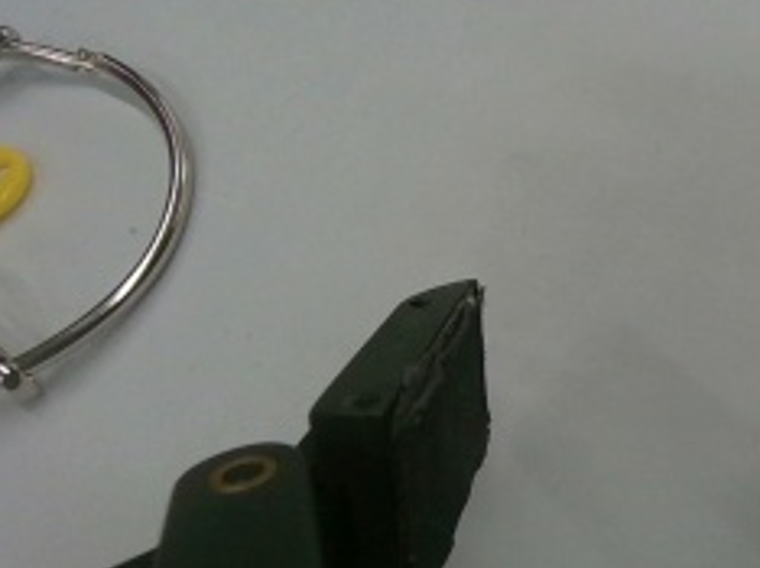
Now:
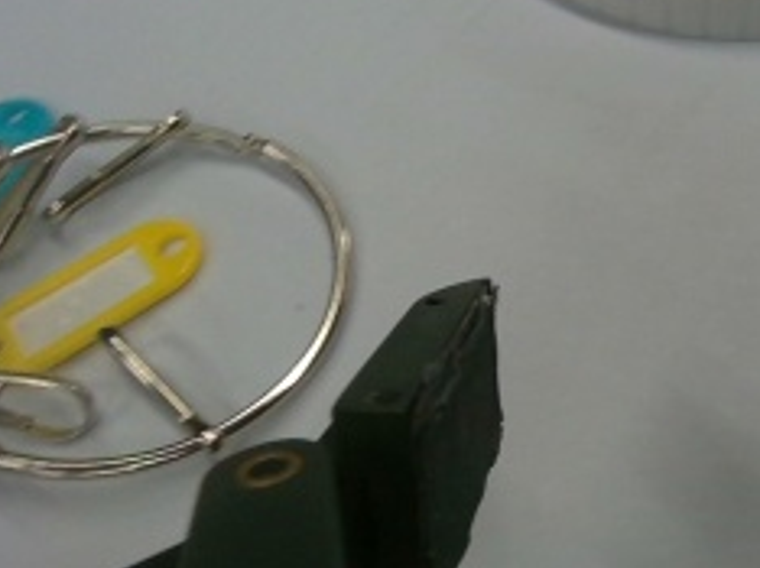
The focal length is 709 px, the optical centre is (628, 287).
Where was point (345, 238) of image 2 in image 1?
[185, 154]
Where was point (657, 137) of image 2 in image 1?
[536, 28]
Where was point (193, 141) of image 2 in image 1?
[28, 61]
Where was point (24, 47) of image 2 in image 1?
out of view
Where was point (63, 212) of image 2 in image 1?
out of view
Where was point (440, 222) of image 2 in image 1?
[291, 132]
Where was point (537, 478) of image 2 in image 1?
hidden
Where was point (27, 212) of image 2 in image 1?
out of view
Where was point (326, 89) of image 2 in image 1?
[180, 2]
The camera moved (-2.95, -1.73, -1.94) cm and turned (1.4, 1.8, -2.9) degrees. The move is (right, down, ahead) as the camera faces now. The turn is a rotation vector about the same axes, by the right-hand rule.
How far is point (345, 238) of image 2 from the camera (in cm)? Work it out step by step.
In image 1: (185, 154)
Lens distortion: small
Corrected for the turn = (185, 154) rotated by (-1.4, -1.8, 2.9) degrees = (163, 146)
Shift in x = 163 - 345 = -182 px
Pixels from centre = 163 - 628 = -465 px
Depth = (focal length · move right - pixels from centre · move ahead) / shift = (709 · (-2.95) - (-465) · (-1.94)) / (-182) = (-2091.55 - 902.1) / (-182) = -2993.65 / (-182) = 16.4 cm
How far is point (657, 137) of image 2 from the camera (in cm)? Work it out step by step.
In image 1: (536, 28)
Lens distortion: small
Corrected for the turn = (536, 28) rotated by (-1.4, -1.8, 2.9) degrees = (527, 42)
Shift in x = 527 - 657 = -130 px
Pixels from centre = 527 - 628 = -101 px
Depth = (focal length · move right - pixels from centre · move ahead) / shift = (709 · (-2.95) - (-101) · (-1.94)) / (-130) = (-2091.55 - 195.94) / (-130) = -2287.49 / (-130) = 17.6 cm
